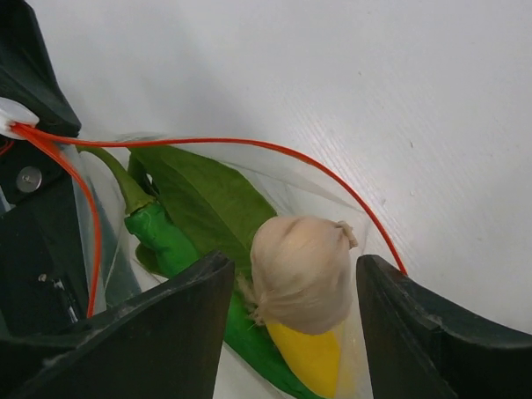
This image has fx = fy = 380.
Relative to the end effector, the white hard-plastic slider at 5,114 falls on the left.
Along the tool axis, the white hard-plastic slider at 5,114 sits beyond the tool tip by 3 centimeters.
